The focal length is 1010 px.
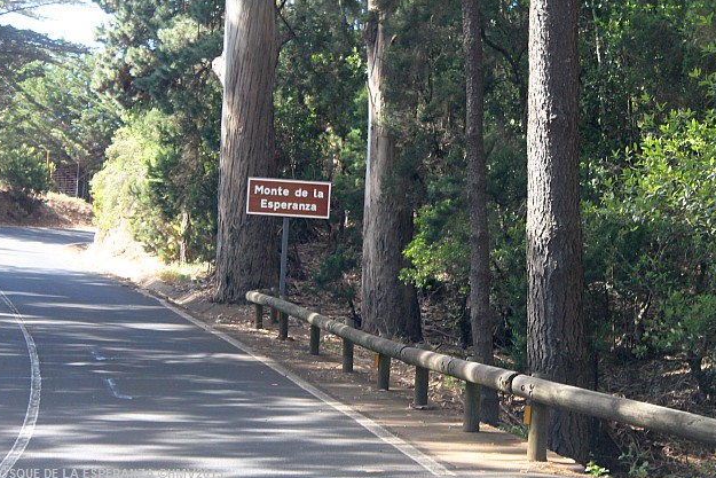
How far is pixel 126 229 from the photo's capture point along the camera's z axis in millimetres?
42915

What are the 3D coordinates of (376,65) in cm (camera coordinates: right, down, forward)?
(36, -344, 2010)

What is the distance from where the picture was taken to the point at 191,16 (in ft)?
94.3

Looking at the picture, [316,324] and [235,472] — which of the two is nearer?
[235,472]

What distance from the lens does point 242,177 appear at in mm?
24093

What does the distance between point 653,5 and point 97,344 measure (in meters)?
10.8

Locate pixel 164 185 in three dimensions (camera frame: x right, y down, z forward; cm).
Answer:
(-640, -178, 3340)

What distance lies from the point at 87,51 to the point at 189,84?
28374mm

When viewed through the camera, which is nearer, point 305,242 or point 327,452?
point 327,452

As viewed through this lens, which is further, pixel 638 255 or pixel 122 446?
pixel 638 255

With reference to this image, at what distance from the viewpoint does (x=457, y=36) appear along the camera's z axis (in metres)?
18.4

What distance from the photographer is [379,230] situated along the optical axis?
20.8m

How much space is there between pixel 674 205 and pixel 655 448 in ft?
15.5

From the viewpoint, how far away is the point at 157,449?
9.14 metres

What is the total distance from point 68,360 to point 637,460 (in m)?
8.37

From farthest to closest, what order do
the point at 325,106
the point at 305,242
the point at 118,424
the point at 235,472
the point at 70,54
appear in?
the point at 70,54, the point at 305,242, the point at 325,106, the point at 118,424, the point at 235,472

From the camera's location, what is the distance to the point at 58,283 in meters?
28.4

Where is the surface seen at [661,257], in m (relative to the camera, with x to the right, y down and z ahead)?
(4.35, 0.26, 14.47)

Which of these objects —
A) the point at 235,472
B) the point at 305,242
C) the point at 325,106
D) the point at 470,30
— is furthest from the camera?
the point at 305,242

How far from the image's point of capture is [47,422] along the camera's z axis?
10258 mm

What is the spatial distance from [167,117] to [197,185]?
8.97 ft

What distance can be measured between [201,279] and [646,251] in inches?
732

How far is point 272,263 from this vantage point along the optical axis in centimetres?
2448
